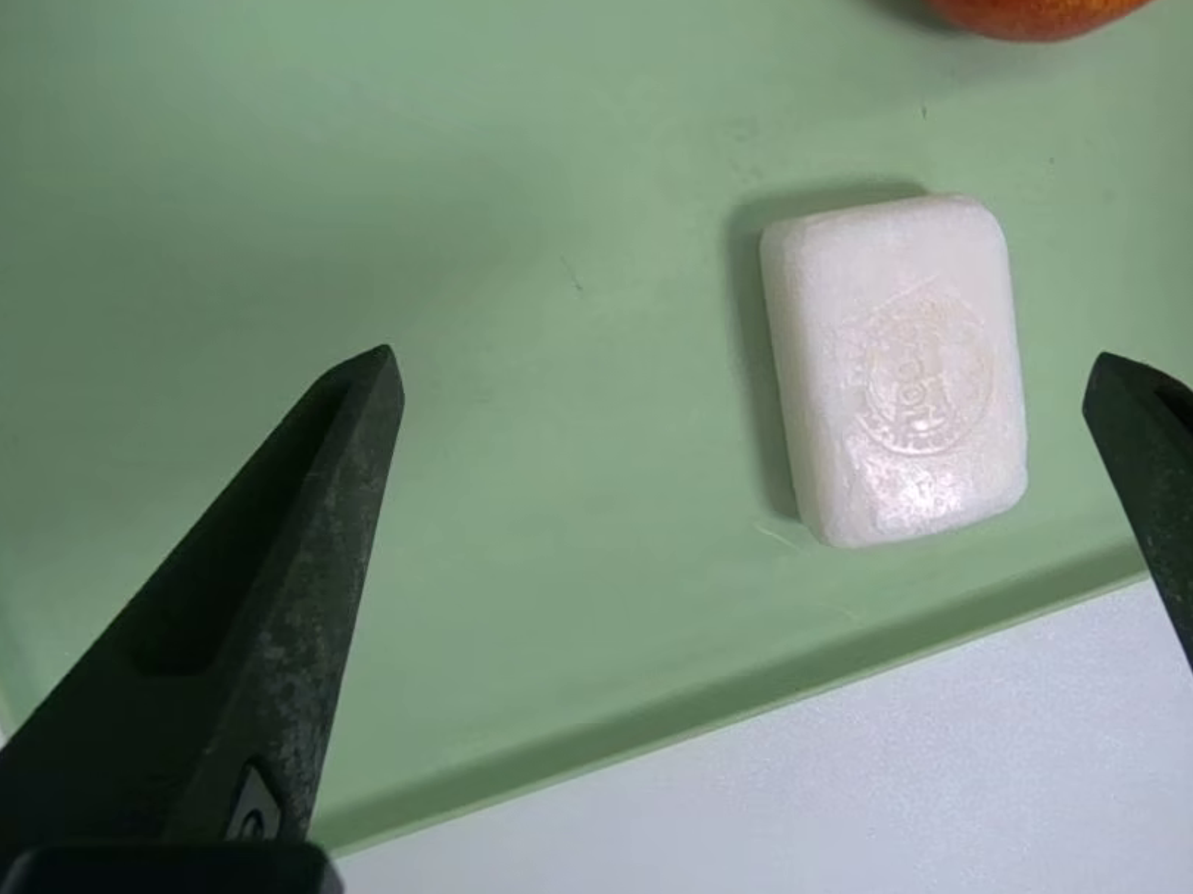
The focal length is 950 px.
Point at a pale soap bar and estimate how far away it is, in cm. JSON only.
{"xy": [884, 274], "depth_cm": 23.5}
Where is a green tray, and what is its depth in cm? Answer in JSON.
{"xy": [209, 127], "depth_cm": 22.5}
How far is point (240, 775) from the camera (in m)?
0.074
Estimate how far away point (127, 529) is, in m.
0.232
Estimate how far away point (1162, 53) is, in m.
0.271
